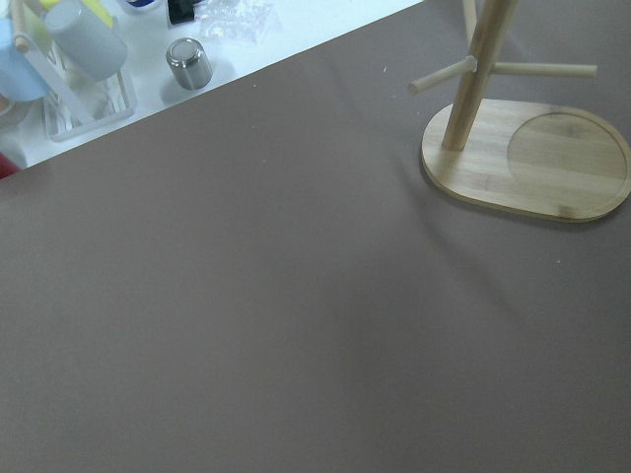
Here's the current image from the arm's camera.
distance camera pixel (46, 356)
approx. 461 mm
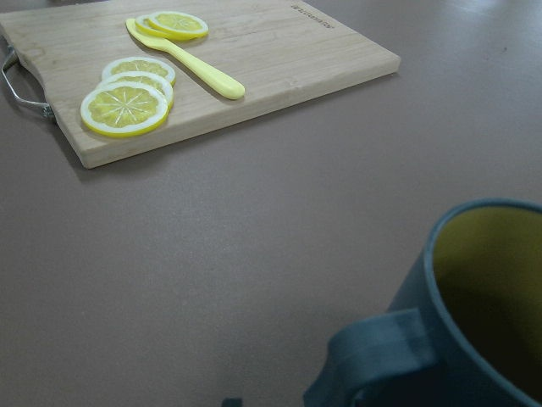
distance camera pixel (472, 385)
approx. 104 mm
